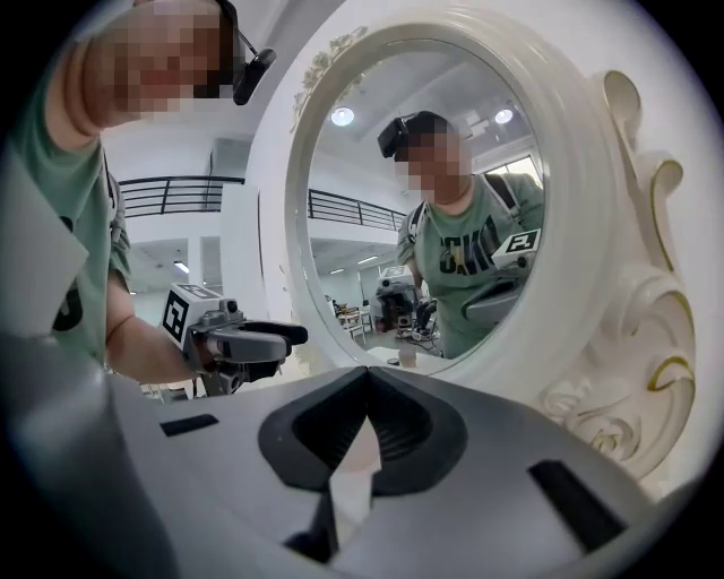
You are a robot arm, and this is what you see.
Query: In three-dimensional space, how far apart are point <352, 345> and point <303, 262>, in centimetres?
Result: 23.1 centimetres
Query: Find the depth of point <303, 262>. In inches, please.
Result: 15.9 inches
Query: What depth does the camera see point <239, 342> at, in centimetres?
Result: 15.6 centimetres
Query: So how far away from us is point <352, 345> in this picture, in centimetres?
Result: 31.0 centimetres
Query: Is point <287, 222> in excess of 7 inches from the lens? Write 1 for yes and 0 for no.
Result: 1
